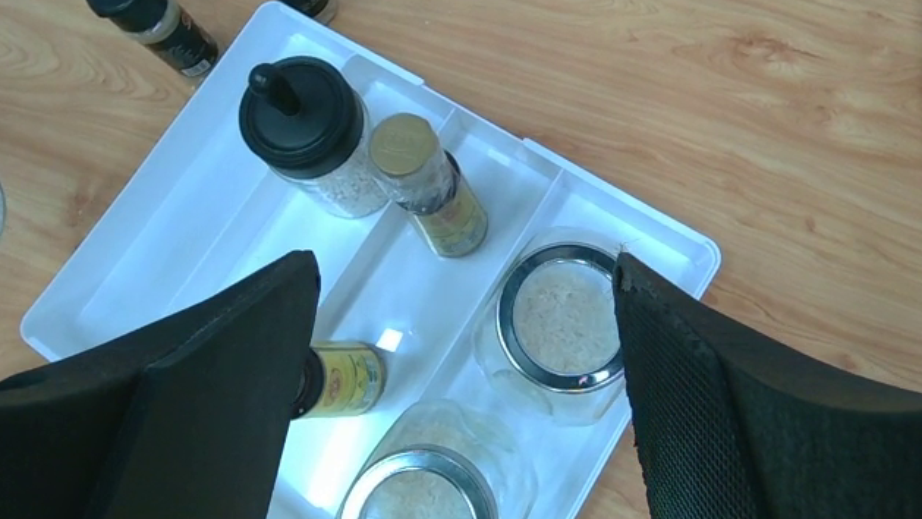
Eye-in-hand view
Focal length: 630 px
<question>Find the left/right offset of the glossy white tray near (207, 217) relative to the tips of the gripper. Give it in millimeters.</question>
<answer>Maybe 187 millimeters to the left.</answer>
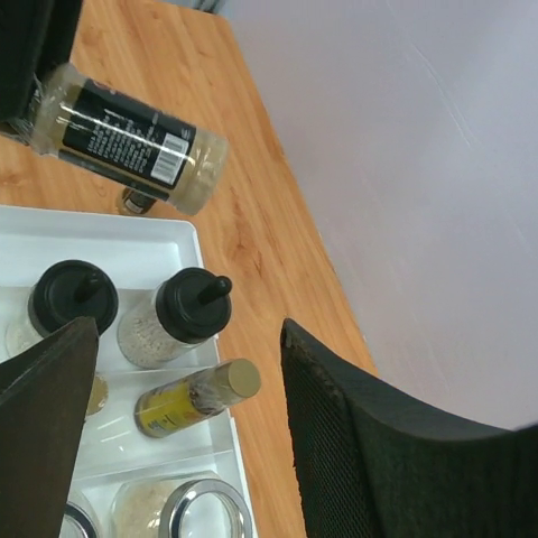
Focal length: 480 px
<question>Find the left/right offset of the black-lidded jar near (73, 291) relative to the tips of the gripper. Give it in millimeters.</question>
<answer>Maybe 88 millimeters to the left.</answer>
